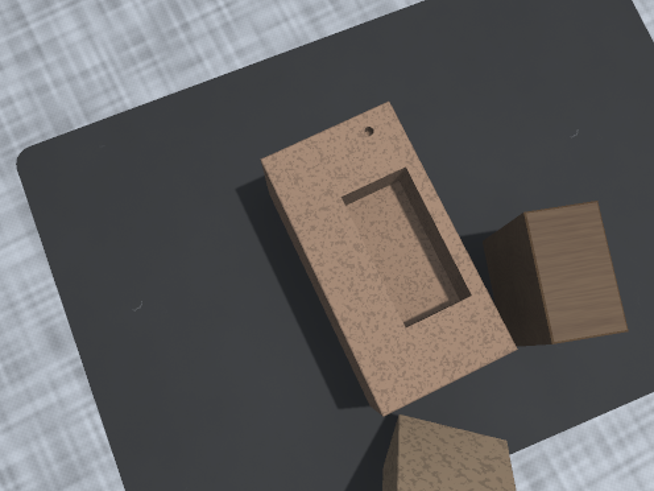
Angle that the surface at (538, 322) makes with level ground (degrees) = 90°
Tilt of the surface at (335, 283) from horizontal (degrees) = 0°
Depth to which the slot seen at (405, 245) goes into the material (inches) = 1in
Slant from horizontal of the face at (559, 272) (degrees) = 0°
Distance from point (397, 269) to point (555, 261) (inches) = 3in
